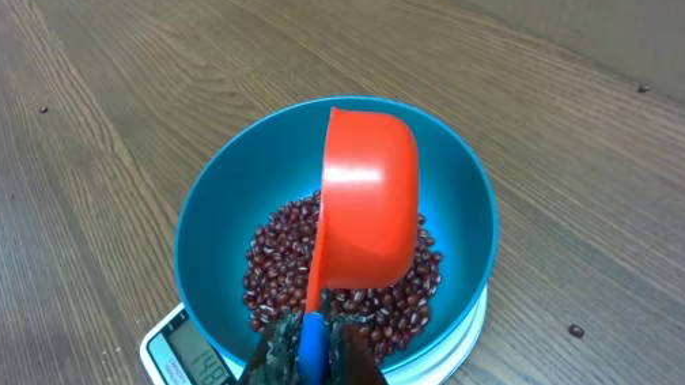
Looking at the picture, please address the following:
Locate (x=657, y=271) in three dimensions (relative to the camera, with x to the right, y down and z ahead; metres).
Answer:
(0.203, 0.051, 0.291)

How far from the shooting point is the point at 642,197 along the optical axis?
32.2 centimetres

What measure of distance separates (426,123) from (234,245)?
139 mm

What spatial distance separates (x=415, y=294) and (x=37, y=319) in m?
0.295

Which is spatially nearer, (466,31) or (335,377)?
(335,377)

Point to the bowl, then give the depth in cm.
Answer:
(207, 218), 25.9 cm

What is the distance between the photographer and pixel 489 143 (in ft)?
1.208

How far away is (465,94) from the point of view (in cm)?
40.3

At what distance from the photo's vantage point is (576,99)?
0.381 meters

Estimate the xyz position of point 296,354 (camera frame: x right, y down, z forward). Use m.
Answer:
(-0.008, 0.028, 0.077)

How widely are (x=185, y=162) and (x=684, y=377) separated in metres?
0.393

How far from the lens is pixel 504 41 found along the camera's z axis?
0.436m

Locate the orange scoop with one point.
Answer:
[369, 212]

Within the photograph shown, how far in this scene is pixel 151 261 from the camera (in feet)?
1.149

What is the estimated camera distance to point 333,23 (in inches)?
19.50

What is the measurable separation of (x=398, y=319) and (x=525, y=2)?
336 mm

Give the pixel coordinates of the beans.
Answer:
(290,260)

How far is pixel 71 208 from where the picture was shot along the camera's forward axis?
15.57 inches

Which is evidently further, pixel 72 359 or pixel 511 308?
pixel 72 359
